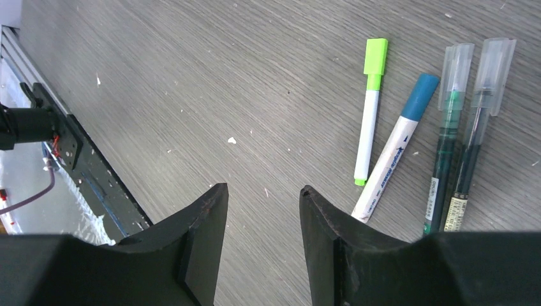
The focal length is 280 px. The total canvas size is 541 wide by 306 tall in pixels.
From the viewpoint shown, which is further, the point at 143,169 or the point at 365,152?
the point at 143,169

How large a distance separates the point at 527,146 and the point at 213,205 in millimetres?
185

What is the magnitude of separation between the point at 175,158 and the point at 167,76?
0.100 metres

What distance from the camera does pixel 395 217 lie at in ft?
0.684

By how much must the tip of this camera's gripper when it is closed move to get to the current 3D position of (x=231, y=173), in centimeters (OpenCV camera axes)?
(-3.5, 0.0, 14.6)

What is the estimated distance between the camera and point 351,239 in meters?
0.076

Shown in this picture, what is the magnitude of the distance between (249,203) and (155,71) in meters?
0.204

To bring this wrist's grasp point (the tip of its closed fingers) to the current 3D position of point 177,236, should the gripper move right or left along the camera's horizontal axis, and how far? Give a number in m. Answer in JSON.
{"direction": "left", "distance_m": 0.023}

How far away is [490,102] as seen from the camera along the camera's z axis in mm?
163

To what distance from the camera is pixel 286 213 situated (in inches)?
10.36

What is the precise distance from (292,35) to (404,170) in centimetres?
14.2

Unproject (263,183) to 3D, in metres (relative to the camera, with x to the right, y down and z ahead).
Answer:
(-0.003, 0.027, 0.273)

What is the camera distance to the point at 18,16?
2.002ft

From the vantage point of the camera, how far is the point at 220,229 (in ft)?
0.420

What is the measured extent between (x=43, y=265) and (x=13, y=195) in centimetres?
96.5

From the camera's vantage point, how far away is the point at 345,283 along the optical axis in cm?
6.3

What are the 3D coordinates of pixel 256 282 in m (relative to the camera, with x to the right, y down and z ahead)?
(-0.012, 0.136, 0.297)

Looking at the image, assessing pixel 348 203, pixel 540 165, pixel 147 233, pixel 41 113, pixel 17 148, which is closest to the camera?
pixel 147 233

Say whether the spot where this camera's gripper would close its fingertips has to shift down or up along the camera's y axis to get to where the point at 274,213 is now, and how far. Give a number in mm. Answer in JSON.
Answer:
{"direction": "down", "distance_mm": 38}

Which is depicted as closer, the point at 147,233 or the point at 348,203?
the point at 147,233

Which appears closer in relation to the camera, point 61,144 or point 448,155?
point 448,155

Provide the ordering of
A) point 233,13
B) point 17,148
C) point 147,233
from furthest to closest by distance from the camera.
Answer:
point 17,148, point 233,13, point 147,233

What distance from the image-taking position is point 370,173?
0.214 metres

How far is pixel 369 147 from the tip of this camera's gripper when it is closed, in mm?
101

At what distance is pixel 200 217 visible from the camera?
0.098 meters

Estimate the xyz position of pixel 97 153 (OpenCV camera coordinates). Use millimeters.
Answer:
(-283, -4, 456)

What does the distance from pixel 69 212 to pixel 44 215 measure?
0.149 m
